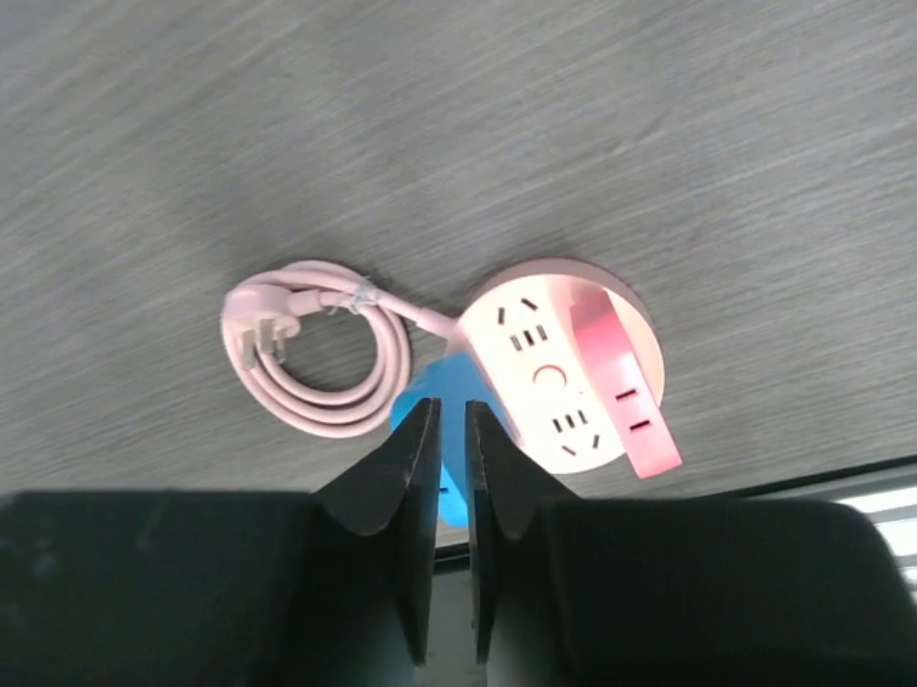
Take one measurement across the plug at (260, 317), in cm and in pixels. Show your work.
Actual size ≈ 3.6 cm
Opposite edges: (254, 284), (267, 353)
Apparent size = √((267 − 254)² + (353 − 284)²) = 70 px
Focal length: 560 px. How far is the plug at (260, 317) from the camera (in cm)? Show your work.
Depth = focal length × actual size / apparent size = 560 × 3.6 / 70 = 28.8 cm
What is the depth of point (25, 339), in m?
0.35
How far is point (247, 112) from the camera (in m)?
0.27
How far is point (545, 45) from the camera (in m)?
0.23
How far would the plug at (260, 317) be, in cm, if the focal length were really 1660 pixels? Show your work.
Depth = focal length × actual size / apparent size = 1660 × 3.6 / 70 = 85.4 cm
